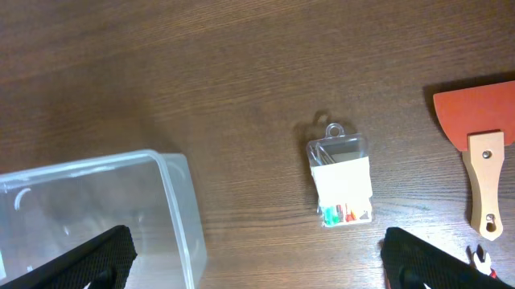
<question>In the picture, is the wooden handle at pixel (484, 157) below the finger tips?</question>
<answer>no</answer>
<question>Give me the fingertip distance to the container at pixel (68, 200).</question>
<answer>16.7 inches</answer>
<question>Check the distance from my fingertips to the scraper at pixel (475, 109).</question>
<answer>12.7 inches</answer>
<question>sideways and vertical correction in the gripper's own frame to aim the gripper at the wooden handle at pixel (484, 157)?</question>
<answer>right 10.2 inches, down 2.6 inches</answer>
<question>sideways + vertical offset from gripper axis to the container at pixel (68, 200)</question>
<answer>left 11.5 inches, down 6.9 inches</answer>
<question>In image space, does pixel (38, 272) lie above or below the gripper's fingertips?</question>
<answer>below</answer>
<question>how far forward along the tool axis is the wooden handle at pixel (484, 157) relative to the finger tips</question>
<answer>7.5 inches</answer>
